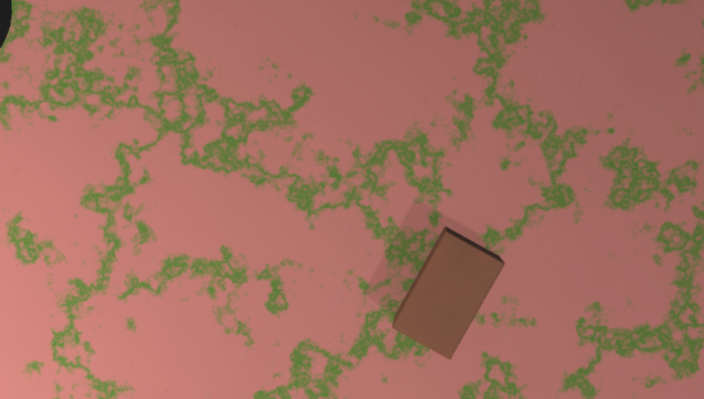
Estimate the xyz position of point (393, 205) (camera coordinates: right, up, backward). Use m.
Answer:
(0.029, -0.004, -0.370)

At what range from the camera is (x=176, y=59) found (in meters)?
0.385

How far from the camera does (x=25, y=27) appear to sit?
39.8cm

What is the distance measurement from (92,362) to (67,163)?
0.139 m

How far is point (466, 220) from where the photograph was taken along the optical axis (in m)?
0.364

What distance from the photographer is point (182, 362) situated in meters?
0.396

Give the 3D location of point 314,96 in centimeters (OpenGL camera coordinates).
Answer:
(-2.4, 6.9, -37.3)

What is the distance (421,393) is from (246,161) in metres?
0.199

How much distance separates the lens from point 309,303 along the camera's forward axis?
382 millimetres

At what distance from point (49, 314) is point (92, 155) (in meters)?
0.115

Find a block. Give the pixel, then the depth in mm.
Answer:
[448,293], 338 mm

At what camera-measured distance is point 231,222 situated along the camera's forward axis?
0.386m

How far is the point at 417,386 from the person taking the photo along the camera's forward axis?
0.375 m

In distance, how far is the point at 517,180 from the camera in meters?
0.357
